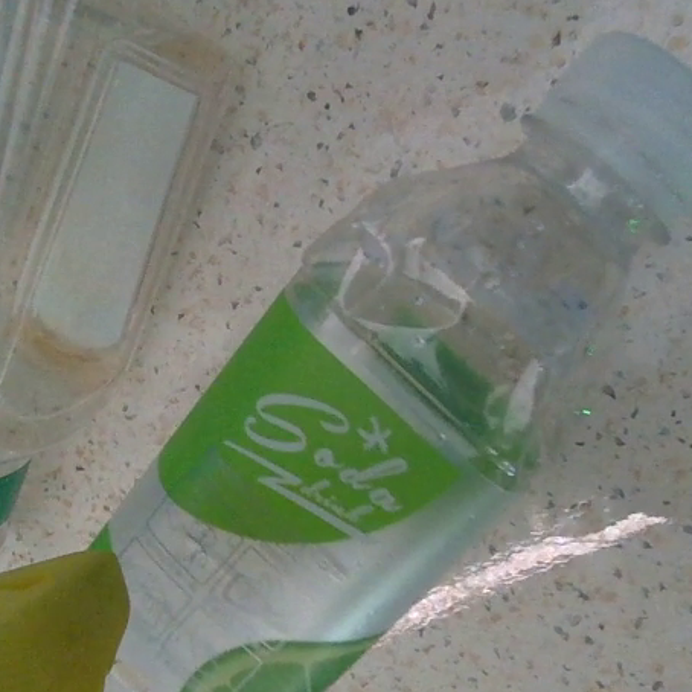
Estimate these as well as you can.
[INFO] the green-labelled bottle near (317, 462) side relative to gripper (left/right): left
[INFO] the green-labelled bottle near (317, 462) distance along gripper axis: 0.9cm
